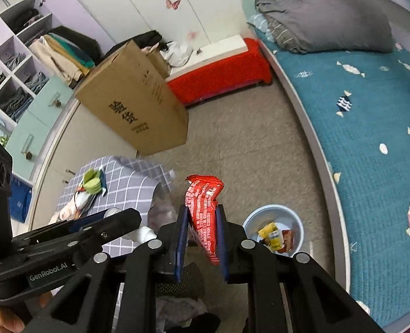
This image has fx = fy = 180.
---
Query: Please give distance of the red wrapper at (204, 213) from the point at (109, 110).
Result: 1208 mm or so.
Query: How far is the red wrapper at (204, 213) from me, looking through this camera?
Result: About 114 mm.
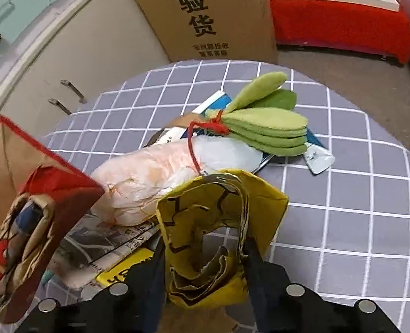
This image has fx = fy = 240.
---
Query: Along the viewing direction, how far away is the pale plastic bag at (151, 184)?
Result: I'd say 153 mm.
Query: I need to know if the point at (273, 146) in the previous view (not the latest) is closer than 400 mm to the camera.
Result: No.
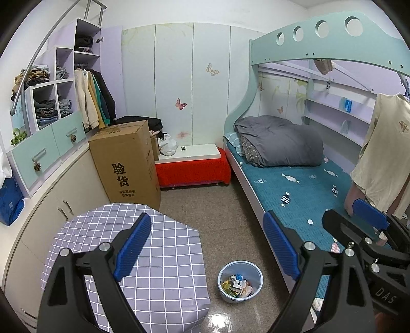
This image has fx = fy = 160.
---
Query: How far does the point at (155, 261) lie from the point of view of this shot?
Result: Its depth is about 367 mm.
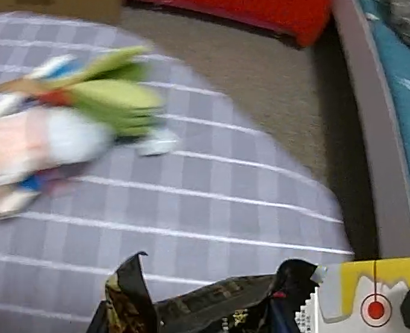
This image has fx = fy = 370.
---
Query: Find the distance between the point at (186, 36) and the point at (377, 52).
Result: Roughly 714 mm.
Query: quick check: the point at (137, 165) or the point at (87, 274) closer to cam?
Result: The point at (87, 274) is closest.
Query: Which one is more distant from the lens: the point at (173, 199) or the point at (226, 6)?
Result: The point at (226, 6) lies farther out.
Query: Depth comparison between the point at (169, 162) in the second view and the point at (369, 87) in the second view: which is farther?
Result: Farther: the point at (369, 87) in the second view
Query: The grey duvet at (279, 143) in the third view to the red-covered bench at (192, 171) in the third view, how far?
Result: roughly 880 mm
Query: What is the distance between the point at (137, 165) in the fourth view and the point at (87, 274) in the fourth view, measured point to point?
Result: Roughly 90 mm.
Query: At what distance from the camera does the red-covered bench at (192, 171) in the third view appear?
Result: The red-covered bench at (192, 171) in the third view sits about 1591 mm away.
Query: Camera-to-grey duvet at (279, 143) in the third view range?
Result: 1226 mm, roughly.
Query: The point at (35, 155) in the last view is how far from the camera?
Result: It's about 210 mm away.
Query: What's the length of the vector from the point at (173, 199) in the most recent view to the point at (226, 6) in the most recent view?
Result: Around 1244 mm, point to point.
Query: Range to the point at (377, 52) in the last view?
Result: Approximately 993 mm.
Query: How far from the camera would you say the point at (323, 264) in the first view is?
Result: It's about 627 mm away.
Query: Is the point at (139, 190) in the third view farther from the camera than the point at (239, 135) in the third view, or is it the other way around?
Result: The point at (239, 135) in the third view is further.
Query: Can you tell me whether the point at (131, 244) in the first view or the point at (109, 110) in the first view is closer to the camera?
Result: I'd say the point at (131, 244) in the first view.
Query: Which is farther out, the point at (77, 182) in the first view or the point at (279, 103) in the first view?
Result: The point at (279, 103) in the first view is more distant.
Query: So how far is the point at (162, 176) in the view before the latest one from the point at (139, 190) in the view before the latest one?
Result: Looks like 377 mm.
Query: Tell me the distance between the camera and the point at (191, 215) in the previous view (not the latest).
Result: Depth: 1413 mm.
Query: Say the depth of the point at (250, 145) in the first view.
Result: It's 1130 mm away.
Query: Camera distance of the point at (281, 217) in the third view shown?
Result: The point at (281, 217) in the third view shown sits about 827 mm away.
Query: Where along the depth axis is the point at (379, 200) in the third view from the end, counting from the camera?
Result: The point at (379, 200) in the third view from the end sits about 158 mm away.
